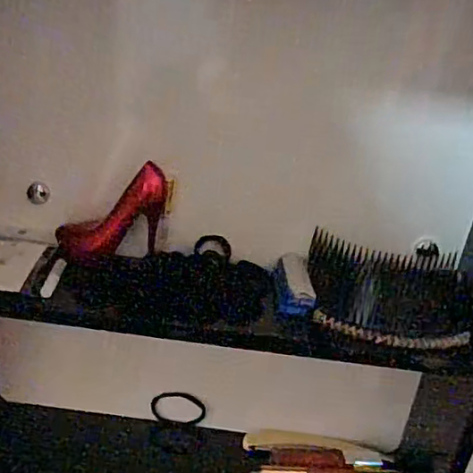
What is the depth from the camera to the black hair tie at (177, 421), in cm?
61.0
